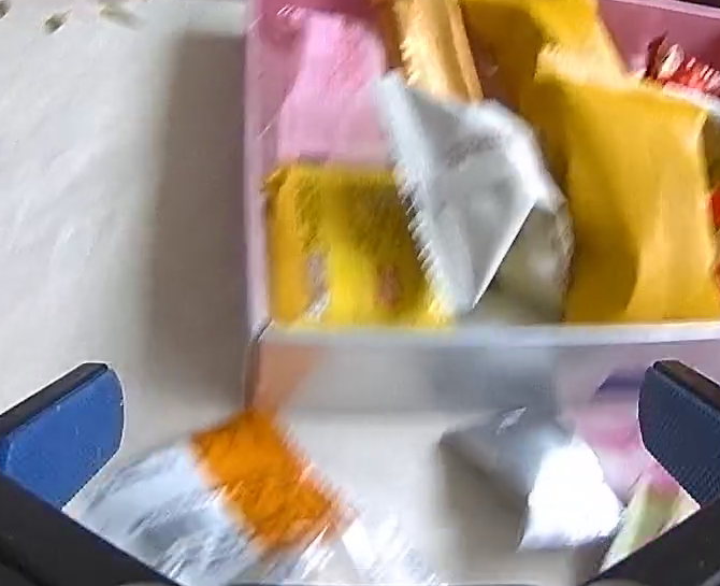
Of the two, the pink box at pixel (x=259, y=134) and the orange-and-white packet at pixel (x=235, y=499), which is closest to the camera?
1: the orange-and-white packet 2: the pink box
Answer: 1
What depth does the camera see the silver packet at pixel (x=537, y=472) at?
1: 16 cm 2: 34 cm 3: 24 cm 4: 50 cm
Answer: 3
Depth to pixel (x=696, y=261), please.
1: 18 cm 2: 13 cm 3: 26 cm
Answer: 3
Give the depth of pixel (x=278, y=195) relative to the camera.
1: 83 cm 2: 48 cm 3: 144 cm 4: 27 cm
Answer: 4
